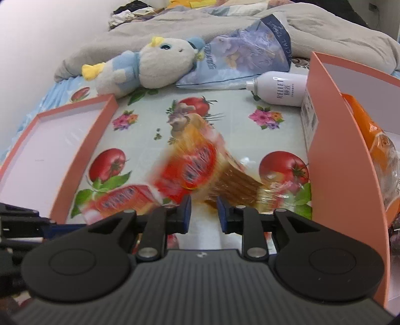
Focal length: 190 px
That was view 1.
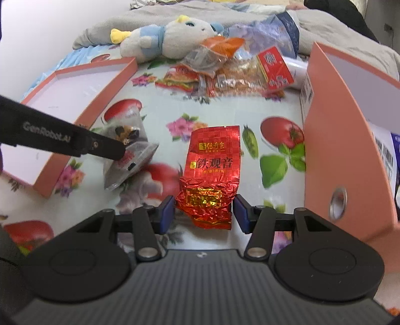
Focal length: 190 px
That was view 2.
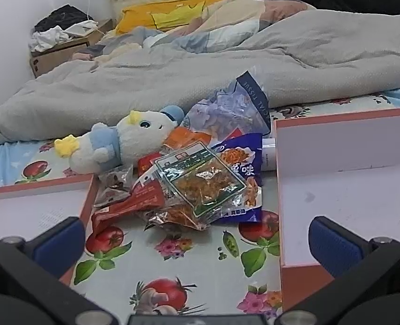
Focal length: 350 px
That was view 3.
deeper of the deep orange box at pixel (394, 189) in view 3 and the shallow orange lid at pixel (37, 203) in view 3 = the shallow orange lid
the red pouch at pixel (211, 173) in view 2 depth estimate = 6.0 inches
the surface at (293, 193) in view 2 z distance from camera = 7.4 inches
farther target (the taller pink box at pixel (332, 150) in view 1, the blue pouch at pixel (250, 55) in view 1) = the blue pouch
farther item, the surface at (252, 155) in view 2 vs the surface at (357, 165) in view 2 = the surface at (252, 155) in view 2
